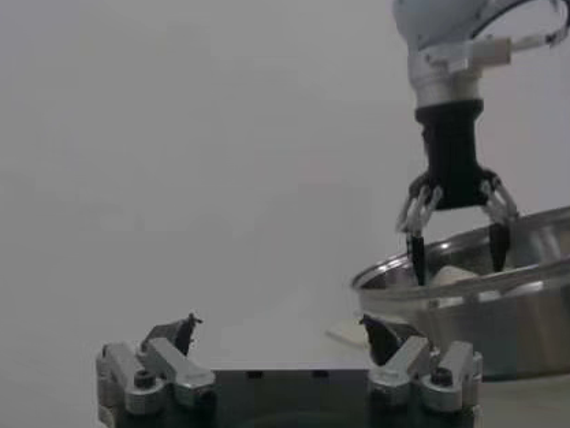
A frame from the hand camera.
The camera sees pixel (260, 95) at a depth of 68.0 cm.
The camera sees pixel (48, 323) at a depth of 64.0 cm.
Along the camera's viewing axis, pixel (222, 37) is 67.2 cm out.
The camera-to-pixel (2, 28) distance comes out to 62.9 cm.
